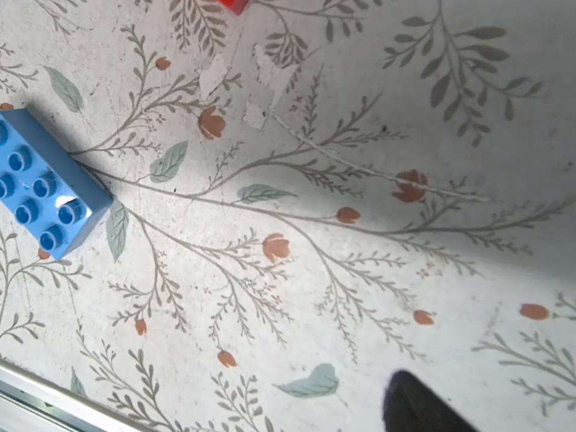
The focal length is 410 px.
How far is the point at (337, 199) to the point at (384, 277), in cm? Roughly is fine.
3 centimeters
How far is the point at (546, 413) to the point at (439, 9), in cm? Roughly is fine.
15 centimeters
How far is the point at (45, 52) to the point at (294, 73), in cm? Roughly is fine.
12 centimeters
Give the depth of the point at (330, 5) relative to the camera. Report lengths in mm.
155 millimeters
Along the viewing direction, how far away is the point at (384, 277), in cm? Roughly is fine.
18 centimeters
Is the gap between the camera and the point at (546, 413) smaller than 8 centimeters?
no
